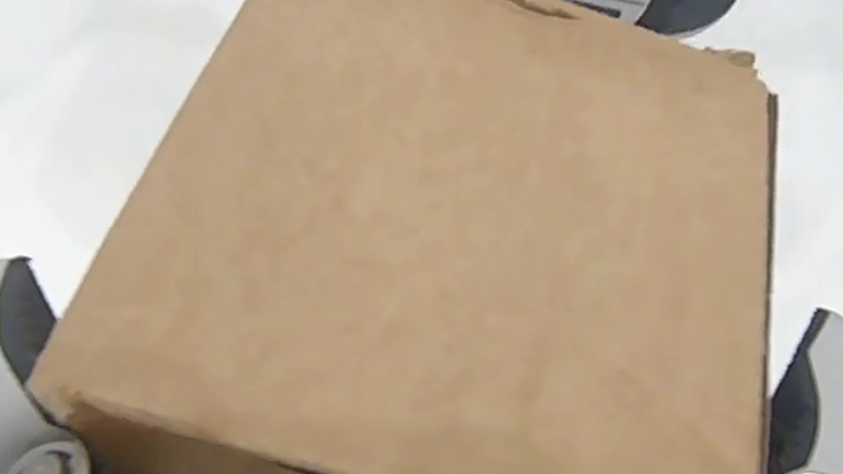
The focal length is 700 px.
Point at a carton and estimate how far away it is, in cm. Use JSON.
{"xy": [447, 264], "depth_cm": 8.5}
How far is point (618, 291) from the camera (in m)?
0.087
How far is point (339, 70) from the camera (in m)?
0.096
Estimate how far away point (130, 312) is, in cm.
7.9
